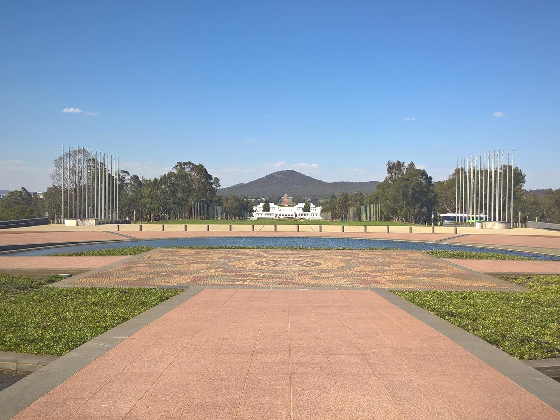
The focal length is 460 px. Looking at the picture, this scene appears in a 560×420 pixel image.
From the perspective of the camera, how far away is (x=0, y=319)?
6995 millimetres

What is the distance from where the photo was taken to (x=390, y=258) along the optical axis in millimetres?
15822

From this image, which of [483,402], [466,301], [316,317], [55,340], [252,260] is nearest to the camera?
[483,402]

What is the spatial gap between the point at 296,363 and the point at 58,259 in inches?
473

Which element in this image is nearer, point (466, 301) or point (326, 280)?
point (466, 301)

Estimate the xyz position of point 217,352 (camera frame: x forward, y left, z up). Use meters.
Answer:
(5.45, 0.73, -1.69)

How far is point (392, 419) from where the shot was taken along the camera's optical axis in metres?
3.75

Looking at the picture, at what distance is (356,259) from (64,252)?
11.7 m

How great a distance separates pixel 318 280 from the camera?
11215 mm

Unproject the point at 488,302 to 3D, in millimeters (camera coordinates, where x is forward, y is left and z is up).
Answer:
(8587, -3903, -1739)

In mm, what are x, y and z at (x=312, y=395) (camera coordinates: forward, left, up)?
(4213, -302, -1706)

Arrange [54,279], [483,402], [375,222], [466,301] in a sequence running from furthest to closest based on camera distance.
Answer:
1. [375,222]
2. [54,279]
3. [466,301]
4. [483,402]

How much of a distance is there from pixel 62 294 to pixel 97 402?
5799 mm

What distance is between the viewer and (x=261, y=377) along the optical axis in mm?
4672

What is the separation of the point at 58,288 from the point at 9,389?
5945 millimetres

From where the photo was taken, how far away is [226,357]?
526cm

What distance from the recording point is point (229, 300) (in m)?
8.71

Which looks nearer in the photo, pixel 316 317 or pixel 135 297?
pixel 316 317

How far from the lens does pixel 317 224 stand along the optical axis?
161 ft

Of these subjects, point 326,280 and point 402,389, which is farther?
point 326,280

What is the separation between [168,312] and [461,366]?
4612 millimetres

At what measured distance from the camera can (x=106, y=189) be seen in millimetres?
47408

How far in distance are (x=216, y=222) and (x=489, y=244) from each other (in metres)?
32.2
